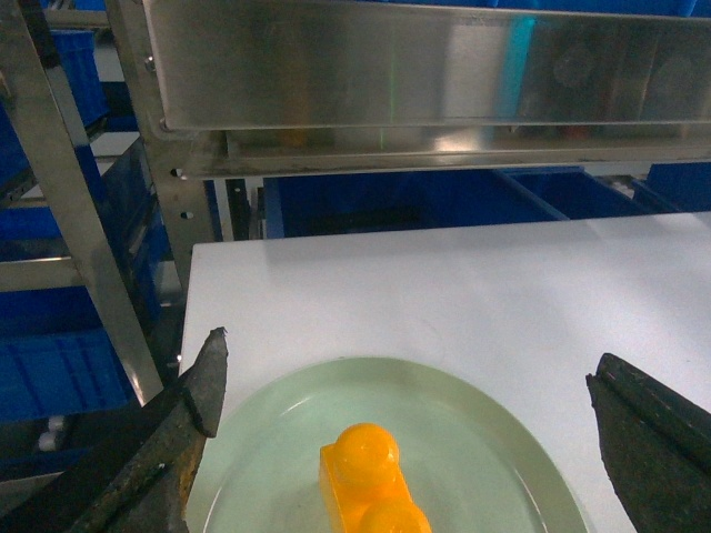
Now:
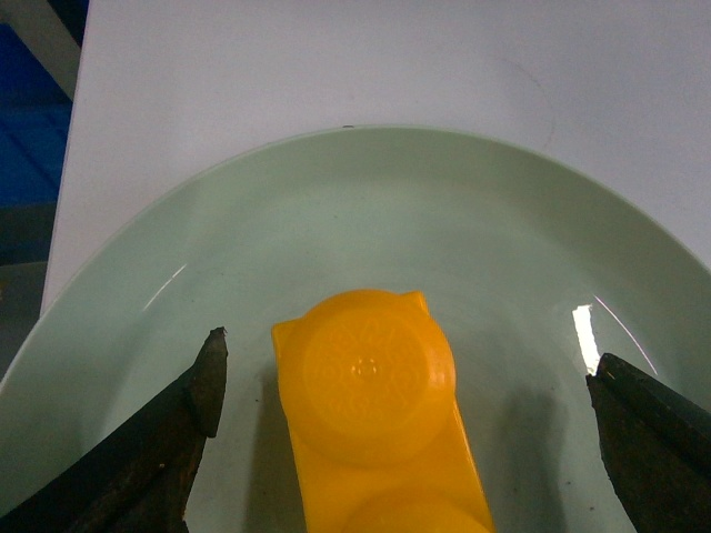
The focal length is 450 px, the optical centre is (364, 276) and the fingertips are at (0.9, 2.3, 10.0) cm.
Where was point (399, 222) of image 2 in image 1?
[370, 405]
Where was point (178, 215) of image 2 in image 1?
[258, 405]
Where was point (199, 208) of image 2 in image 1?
[268, 400]
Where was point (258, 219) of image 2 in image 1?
[296, 406]
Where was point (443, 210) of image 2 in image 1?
[393, 398]
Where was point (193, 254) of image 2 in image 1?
[262, 426]
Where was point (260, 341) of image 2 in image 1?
[299, 471]
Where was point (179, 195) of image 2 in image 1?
[261, 393]
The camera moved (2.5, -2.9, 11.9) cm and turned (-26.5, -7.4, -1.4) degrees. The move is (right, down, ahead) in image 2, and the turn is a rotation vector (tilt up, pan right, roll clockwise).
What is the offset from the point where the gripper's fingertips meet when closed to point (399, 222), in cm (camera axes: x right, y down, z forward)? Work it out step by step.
In image 1: (370, 405)
Lens distortion: small
With the camera's turn undone = (370, 405) rotated by (26.5, 7.4, 1.4) degrees = (428, 193)
Parallax in x = 428 − 399 = 29 px
Pixels from centre = 428 − 364 = 64 px
Depth = (focal length × move right − pixels from centre × move ahead) / parallax = (450 × 2.5 − 64 × 11.9) / 29 = (1125 − 761.6) / 29 = 363.4 / 29 = 12.5 cm
Right of the camera = (x − centre x) × depth / focal length = (399 − 364) × 12.5 / 450 = 1.0 cm
Down from the camera = (y − centre y) × depth / focal length = (222 − 276) × 12.5 / 450 = -1.5 cm
From the fingertips = (right, down, depth) − fingertips = (1.0, -1.5, 12.5) − (0.9, 2.3, 10.0) = (0.1, -3.8, 2.5) cm
If I closed now, would that point be between the fingertips? no
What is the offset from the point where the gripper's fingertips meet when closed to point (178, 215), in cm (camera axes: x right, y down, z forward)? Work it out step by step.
In image 1: (258, 405)
Lens distortion: small
With the camera's turn undone = (258, 405) rotated by (26.5, 7.4, 1.4) degrees = (320, 190)
Parallax in x = 320 − 178 = 142 px
Pixels from centre = 320 − 364 = -44 px
Depth = (focal length × move right − pixels from centre × move ahead) / parallax = (450 × 2.5 − (-44) × 11.9) / 142 = (1125 − (-523.6)) / 142 = 1648.6 / 142 = 11.6 cm
Right of the camera = (x − centre x) × depth / focal length = (178 − 364) × 11.6 / 450 = -4.8 cm
Down from the camera = (y − centre y) × depth / focal length = (215 − 276) × 11.6 / 450 = -1.6 cm
From the fingertips = (right, down, depth) − fingertips = (-4.8, -1.6, 11.6) − (0.9, 2.3, 10.0) = (-5.7, -3.9, 1.6) cm
If I closed now, would that point be between the fingertips? no
